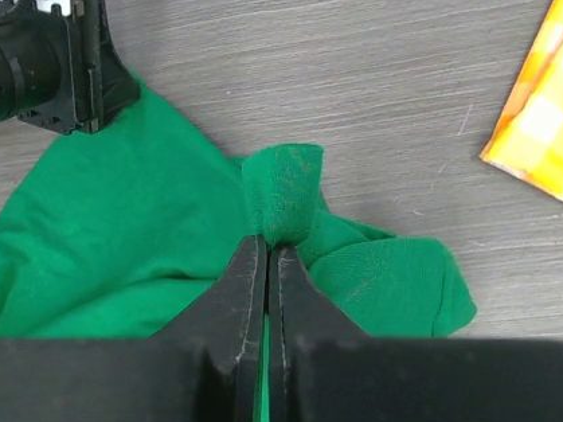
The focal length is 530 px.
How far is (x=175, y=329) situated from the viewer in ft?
0.278

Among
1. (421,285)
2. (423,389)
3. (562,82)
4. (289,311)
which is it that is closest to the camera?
(423,389)

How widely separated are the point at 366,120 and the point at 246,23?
132 millimetres

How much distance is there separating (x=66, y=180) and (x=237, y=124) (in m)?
0.157

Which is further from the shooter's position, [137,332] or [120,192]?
[120,192]

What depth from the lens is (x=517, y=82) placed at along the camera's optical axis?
392 mm

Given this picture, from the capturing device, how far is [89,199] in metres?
0.447

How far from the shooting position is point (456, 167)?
0.402 m

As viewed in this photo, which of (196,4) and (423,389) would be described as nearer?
(423,389)

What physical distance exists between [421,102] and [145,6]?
254 mm

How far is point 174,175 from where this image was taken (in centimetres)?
43.4

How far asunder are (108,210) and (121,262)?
47 mm

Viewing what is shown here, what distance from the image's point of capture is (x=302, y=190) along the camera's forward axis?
0.142m

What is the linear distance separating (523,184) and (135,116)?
0.316 m

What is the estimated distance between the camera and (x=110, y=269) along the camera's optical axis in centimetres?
43.5

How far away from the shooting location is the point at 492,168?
397 mm

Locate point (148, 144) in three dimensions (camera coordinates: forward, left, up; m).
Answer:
(0.441, 0.112, 0.056)

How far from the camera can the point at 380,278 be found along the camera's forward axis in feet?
0.765

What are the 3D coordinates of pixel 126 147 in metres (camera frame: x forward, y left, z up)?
(0.445, 0.132, 0.055)

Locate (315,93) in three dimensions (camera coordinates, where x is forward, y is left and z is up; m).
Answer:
(0.425, -0.027, 0.096)

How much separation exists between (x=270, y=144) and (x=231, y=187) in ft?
0.160

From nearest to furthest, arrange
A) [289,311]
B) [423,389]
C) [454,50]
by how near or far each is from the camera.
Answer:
[423,389], [289,311], [454,50]

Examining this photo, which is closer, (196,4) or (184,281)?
(184,281)
